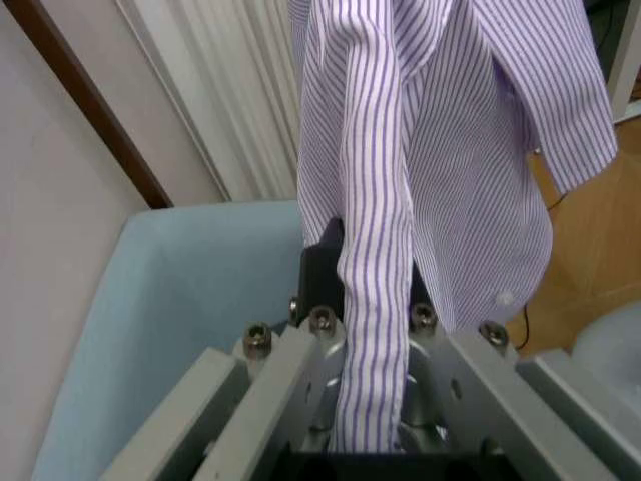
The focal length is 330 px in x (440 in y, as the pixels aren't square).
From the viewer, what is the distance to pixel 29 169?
0.554 meters

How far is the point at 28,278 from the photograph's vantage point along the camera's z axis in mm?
503

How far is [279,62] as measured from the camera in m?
1.160

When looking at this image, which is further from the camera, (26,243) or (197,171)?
(197,171)

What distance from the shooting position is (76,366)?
0.529 meters

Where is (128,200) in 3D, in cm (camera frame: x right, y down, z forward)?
(-44.7, -7.3, 76.0)

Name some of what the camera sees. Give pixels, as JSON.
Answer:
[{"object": "shirt", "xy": [452, 121]}]

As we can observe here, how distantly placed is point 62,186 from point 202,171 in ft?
1.894

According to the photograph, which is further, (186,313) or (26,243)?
(186,313)

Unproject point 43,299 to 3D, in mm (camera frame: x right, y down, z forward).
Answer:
(-442, 69, 516)

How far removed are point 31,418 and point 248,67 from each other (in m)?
0.966

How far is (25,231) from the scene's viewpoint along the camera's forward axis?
0.519 metres

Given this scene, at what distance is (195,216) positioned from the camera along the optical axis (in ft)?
2.297

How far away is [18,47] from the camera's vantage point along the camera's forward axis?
597 millimetres

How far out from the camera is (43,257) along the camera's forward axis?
0.534 meters

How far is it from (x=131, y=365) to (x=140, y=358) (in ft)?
0.058

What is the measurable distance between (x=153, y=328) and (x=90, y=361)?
11.0cm
